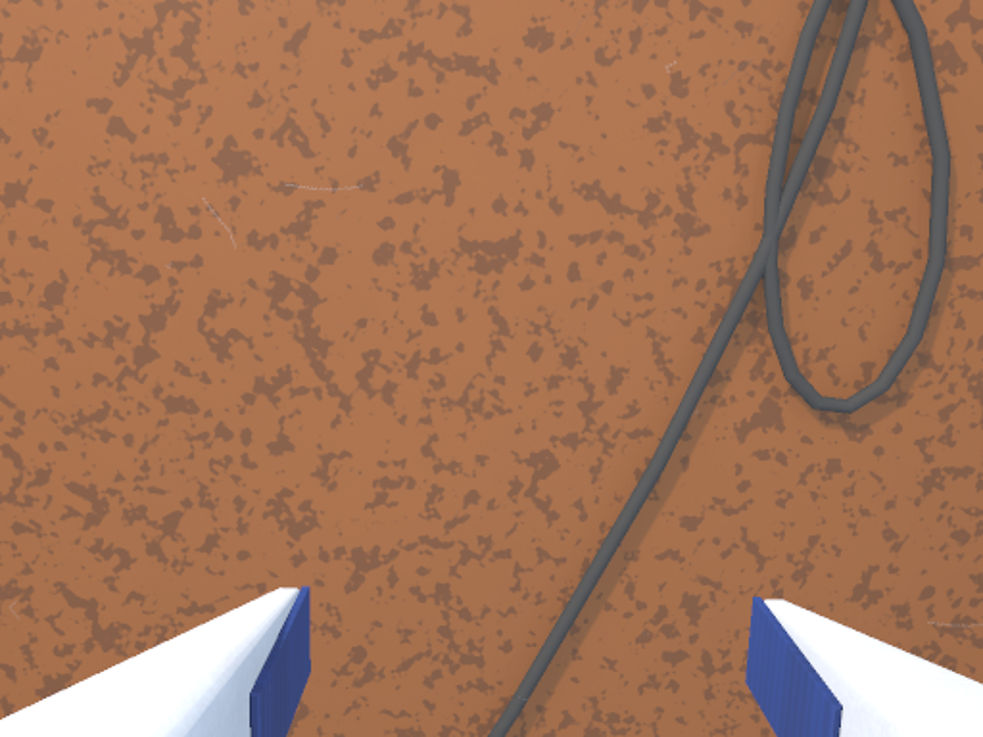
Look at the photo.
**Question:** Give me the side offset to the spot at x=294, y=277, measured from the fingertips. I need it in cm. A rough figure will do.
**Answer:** left 5

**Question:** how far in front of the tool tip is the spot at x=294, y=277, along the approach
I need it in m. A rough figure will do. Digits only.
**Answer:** 0.08

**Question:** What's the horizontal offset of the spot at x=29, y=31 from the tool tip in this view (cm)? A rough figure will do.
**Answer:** left 11

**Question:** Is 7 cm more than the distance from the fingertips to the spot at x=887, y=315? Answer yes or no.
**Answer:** no

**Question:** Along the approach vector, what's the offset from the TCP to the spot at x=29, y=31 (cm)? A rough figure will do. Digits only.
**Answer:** 8

